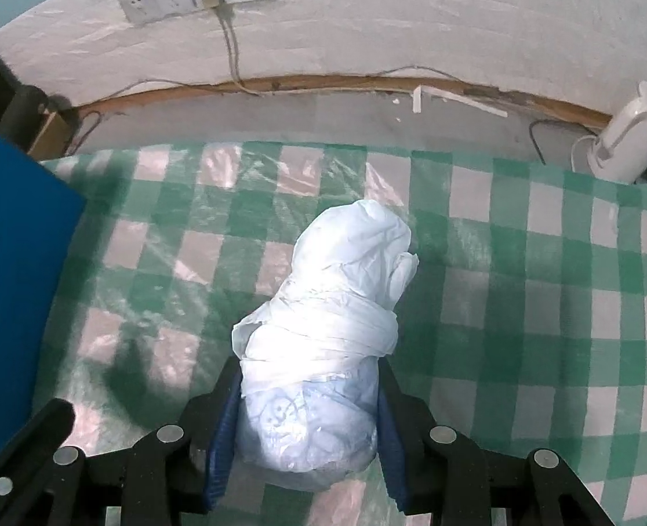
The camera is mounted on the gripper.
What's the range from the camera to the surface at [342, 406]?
9.0 cm.

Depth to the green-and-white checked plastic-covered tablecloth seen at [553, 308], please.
20.7 cm.

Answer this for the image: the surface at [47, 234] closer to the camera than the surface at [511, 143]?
Yes.

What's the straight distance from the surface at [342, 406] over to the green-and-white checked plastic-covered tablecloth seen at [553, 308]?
19.2 cm.

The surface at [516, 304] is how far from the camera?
21.0 cm.

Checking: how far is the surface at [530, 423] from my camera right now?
18.5 cm.

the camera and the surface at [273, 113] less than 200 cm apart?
Yes.

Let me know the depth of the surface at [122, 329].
21.3 cm.

